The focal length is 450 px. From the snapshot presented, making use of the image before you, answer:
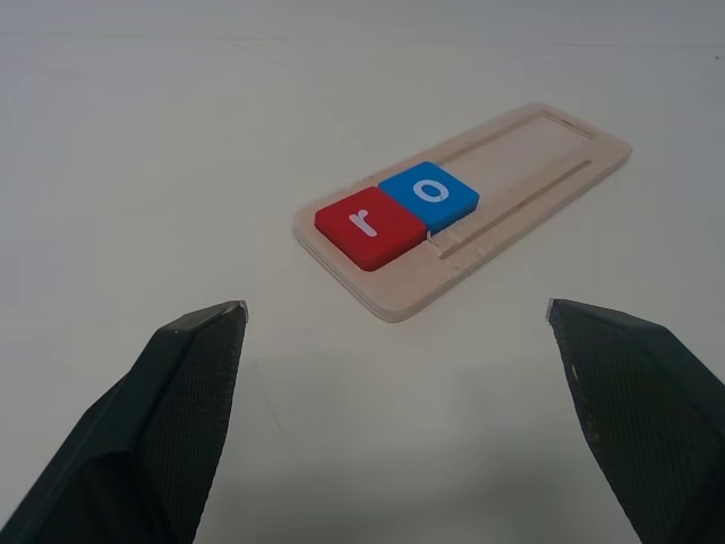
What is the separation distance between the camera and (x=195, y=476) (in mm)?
72

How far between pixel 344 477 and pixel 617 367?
76mm

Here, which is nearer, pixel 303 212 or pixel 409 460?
pixel 409 460

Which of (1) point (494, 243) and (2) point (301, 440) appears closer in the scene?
(2) point (301, 440)

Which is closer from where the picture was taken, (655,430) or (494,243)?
(655,430)

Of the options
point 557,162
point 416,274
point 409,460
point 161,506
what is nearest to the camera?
point 161,506

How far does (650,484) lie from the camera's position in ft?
0.23

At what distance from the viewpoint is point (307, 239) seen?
180mm

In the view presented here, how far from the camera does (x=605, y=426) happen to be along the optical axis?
0.08 m

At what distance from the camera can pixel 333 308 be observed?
162 millimetres

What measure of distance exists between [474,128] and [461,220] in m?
0.09

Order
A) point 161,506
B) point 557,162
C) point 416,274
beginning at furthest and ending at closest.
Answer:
point 557,162 → point 416,274 → point 161,506

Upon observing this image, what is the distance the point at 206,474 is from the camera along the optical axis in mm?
77

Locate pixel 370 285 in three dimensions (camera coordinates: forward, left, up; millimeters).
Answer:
(165, -3, -4)

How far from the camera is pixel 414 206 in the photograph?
184mm

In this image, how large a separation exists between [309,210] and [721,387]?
15.3 centimetres

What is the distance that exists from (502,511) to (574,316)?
56 millimetres

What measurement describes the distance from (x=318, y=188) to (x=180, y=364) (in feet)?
0.49

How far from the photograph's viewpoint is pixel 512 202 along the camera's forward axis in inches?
8.04

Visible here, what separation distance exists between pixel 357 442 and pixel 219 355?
5.9 centimetres

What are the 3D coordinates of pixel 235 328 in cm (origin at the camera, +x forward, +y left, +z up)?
(9.7, 2.8, -1.2)

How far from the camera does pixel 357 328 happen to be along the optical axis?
0.513 feet

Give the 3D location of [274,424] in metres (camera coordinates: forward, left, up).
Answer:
(0.127, 0.025, -0.043)
